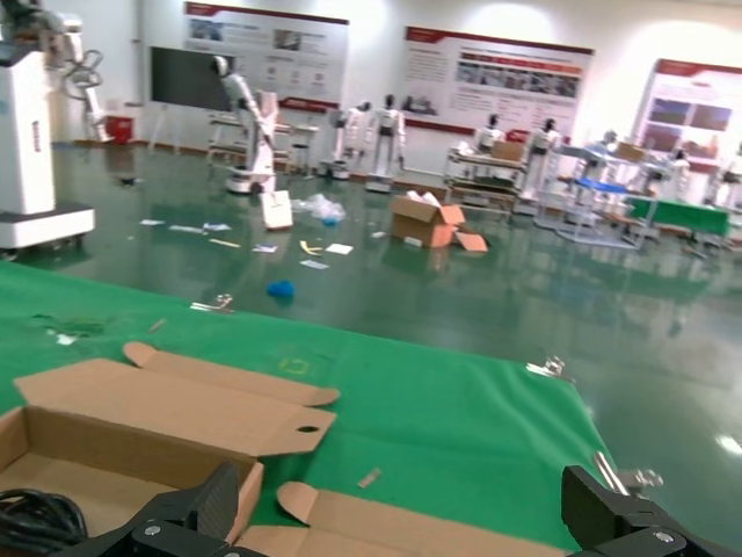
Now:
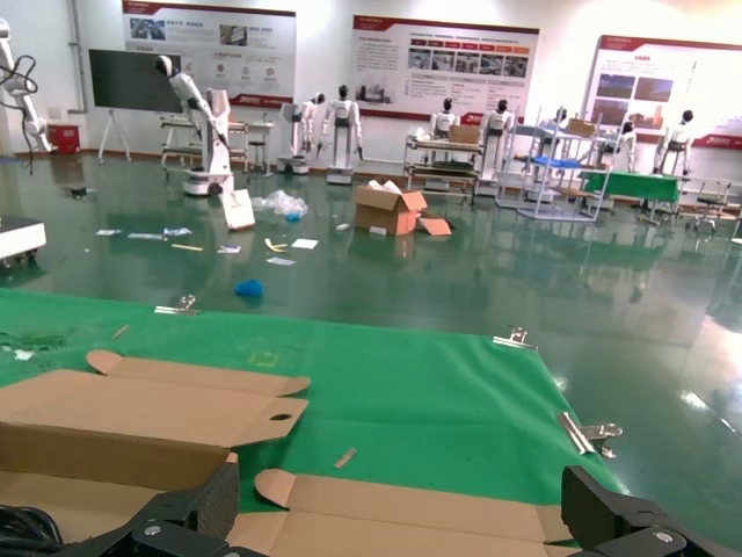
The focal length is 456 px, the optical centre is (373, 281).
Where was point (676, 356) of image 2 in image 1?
[714, 398]
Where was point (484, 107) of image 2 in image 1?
[529, 125]
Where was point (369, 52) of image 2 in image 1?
[418, 64]
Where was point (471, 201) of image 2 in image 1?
[509, 218]
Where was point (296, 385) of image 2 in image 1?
[324, 397]
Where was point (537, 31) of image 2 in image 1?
[591, 52]
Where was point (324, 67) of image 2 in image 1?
[372, 76]
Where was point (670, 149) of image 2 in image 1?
[724, 180]
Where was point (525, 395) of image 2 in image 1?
[559, 430]
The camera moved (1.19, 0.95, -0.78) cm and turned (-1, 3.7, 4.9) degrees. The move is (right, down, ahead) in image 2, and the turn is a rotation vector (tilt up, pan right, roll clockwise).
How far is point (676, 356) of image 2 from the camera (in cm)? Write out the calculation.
Same point in image 1: (714, 398)
Lens distortion: small
Without the rotation = (714, 398) rotated by (1, -3.7, -4.9) degrees = (677, 358)
Parallax in y = 358 - 356 = 2 px, too small to triangulate
Depth by eye: about 247.8 cm
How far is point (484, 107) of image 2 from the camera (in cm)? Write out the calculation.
Same point in image 1: (529, 125)
Lens distortion: small
Without the rotation = (529, 125) rotated by (1, -3.7, -4.9) degrees = (484, 108)
Parallax in y = 108 - 107 = 1 px, too small to triangulate
Depth by eye: about 602.2 cm
